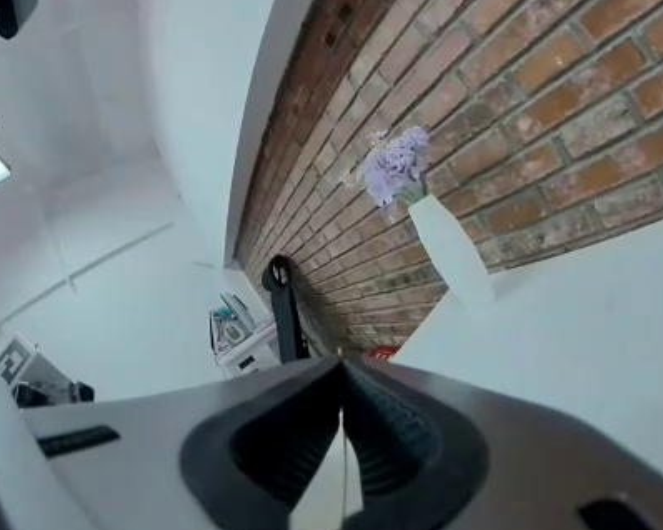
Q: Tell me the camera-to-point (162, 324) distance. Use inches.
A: 86.7
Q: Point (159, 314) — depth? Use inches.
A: 87.2
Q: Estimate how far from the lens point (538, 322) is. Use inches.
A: 10.9
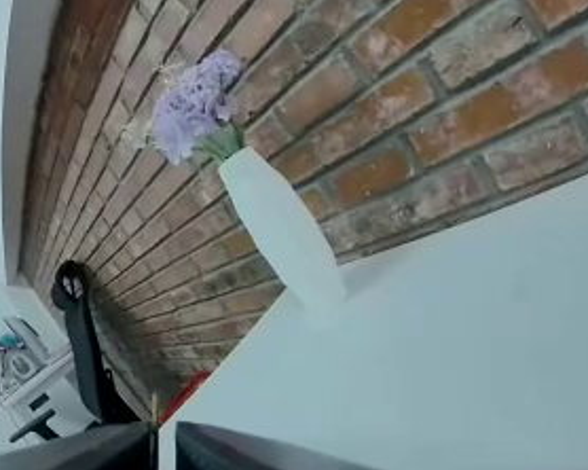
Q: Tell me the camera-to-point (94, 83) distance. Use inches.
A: 22.5
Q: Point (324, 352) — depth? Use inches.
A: 13.3
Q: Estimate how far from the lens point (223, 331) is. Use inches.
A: 30.7
